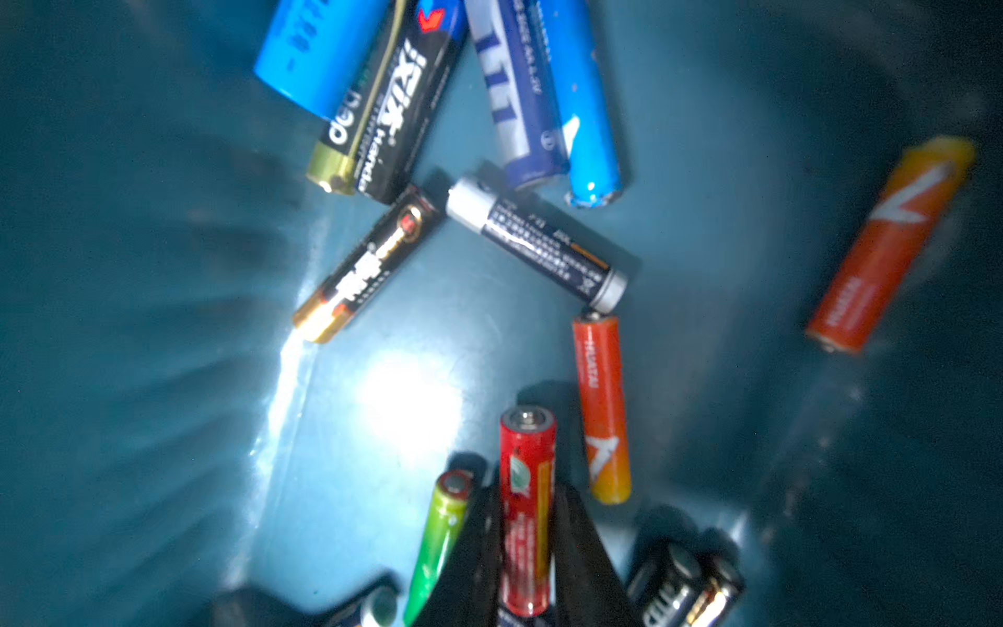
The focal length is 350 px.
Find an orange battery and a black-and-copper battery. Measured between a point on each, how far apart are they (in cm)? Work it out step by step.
Orange battery: pixel (597, 329), depth ≈ 7.9 cm
Black-and-copper battery: pixel (405, 225), depth ≈ 7.8 cm
Difference in the image plane ≈ 4.8 cm
Depth difference = 7.9 − 7.8 = 0.1 cm
Distance = √(difference in the image plane² + depth difference²) = √(4.8² + 0.1²) = 4.8 cm
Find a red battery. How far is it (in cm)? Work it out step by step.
Position in the image: (527, 423)
Opposite edges: (503, 511), (549, 512)
Span in the image = √((549 − 503)² + (512 − 511)²) = 46 px
Real span ≈ 1.0 cm
Distance from the camera = focal length × real span / span in the image = 350 × 1.0 / 46 = 7.6 cm
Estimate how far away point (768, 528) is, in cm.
9.3
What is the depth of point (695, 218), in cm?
8.0
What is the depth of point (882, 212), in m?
0.075
